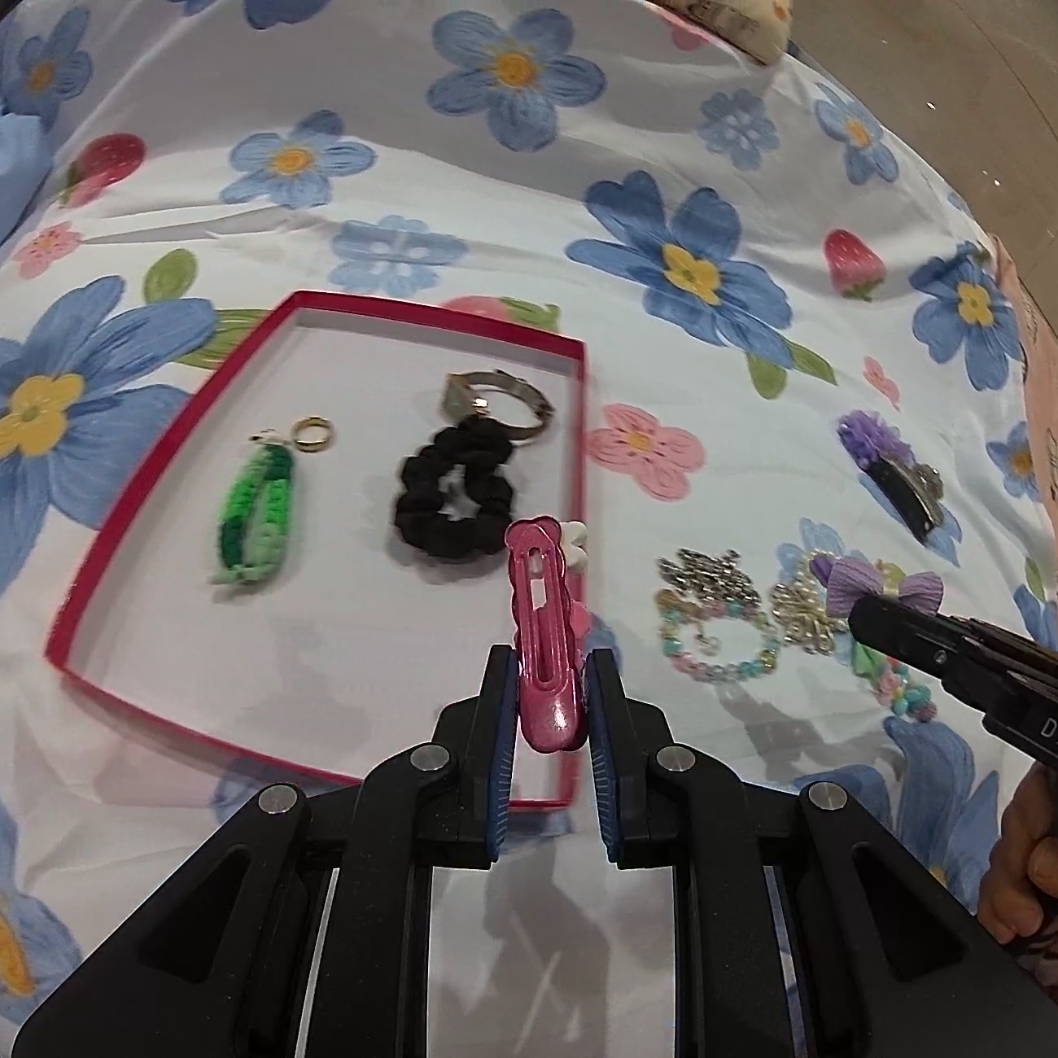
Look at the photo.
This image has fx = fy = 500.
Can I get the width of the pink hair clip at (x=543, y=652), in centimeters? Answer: Maybe 1.4 cm.
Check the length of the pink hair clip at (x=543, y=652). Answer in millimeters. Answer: I make the pink hair clip at (x=543, y=652) about 58 mm.
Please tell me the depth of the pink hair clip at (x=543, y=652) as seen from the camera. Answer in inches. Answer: Estimated at 4.7 in.
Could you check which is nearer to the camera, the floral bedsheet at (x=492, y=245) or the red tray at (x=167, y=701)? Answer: The red tray is in front.
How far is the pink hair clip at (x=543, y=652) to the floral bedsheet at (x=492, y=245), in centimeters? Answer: Close to 38.5 cm.
